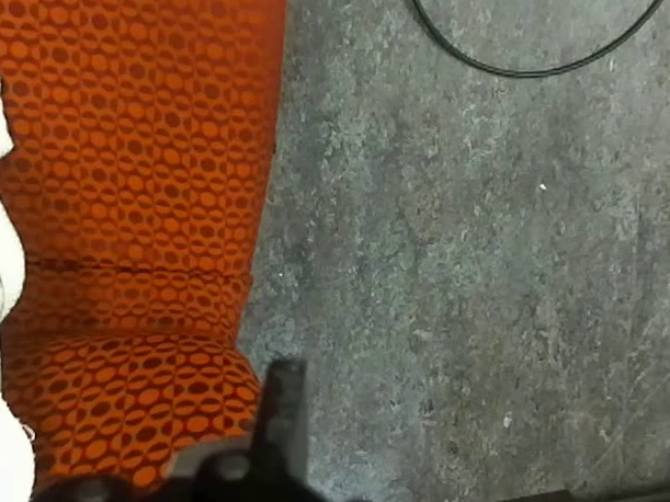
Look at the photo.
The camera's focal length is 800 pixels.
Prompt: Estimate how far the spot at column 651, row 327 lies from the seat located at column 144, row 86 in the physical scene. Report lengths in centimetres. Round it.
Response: ~111 cm

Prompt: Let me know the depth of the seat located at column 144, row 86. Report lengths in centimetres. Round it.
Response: ~65 cm

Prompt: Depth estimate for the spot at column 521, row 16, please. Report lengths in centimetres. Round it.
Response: ~119 cm

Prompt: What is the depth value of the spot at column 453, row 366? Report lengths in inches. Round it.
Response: ~55 in

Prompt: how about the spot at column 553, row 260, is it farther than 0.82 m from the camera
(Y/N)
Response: Y

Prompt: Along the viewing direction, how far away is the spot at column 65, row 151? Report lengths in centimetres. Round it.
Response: ~67 cm

